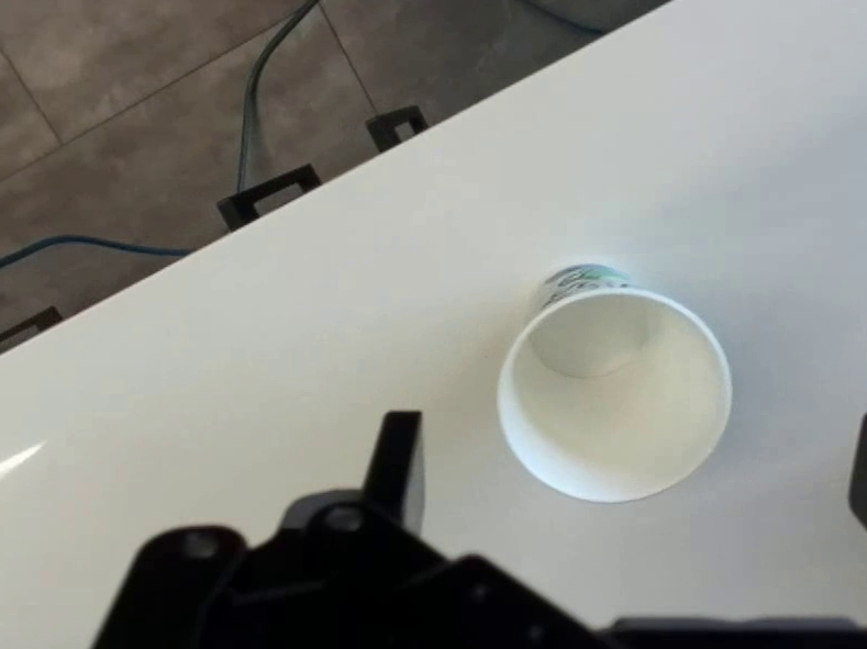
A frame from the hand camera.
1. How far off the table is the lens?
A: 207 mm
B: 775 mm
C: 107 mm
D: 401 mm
D
